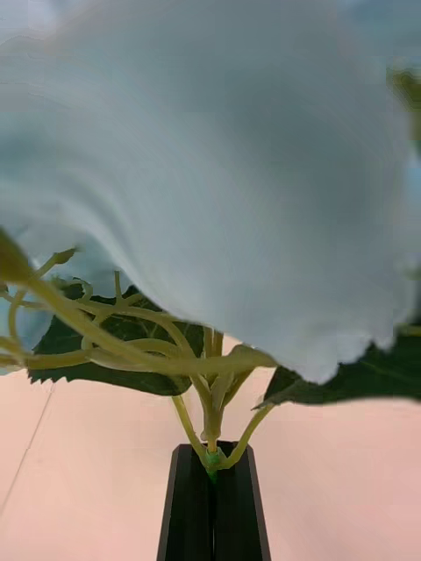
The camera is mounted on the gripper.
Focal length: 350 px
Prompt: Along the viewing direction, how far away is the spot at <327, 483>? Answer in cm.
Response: 19.6 cm.

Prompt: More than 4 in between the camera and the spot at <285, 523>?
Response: Yes.

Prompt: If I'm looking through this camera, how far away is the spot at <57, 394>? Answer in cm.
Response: 25.2 cm.

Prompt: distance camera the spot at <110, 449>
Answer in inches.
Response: 9.3 in.

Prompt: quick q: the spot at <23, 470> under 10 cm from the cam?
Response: No.

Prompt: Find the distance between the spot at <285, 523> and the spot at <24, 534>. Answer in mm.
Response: 196 mm.

